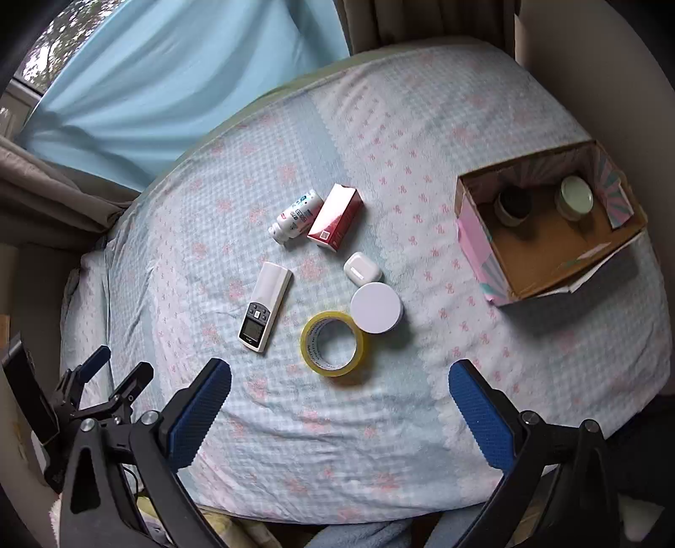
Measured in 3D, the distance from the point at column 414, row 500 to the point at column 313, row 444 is 7.8 in.
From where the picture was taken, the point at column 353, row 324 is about 14.3 in away.
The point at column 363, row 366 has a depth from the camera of 15.1 in.
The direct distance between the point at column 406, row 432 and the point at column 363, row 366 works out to 5.0 in.
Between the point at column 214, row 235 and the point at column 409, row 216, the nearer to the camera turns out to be the point at column 409, row 216.
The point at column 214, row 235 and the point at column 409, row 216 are 16.2 in apart.
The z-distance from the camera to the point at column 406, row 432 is 13.3 in.
